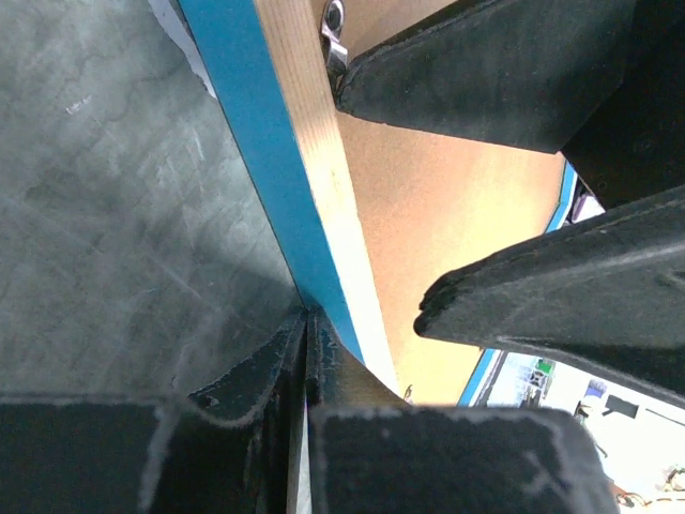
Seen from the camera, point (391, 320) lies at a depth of 19.0 centimetres.
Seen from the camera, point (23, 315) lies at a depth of 7.9 centimetres.
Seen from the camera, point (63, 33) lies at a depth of 7.2 centimetres.
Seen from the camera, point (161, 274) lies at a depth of 10.1 centimetres.
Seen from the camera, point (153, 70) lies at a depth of 8.6 centimetres.
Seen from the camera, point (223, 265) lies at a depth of 11.7 centimetres.
